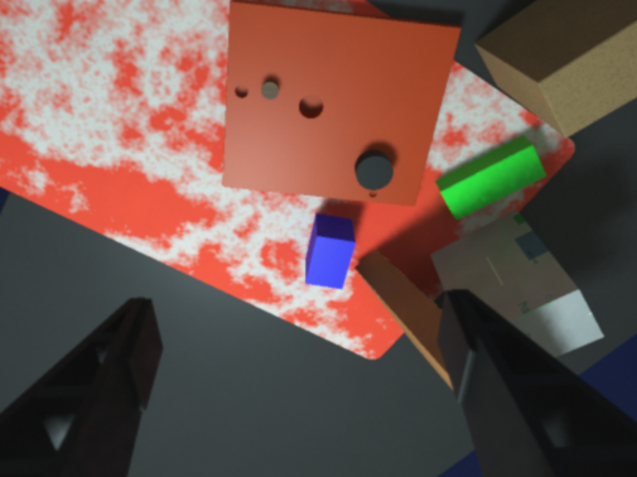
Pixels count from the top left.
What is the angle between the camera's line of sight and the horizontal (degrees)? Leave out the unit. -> 58
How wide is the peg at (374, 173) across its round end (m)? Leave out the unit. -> 0.04
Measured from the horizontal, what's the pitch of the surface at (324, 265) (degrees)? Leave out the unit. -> 0
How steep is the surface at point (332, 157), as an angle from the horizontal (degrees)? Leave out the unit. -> 0
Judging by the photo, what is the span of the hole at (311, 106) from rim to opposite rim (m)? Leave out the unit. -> 0.02
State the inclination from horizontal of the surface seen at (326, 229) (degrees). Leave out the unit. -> 90
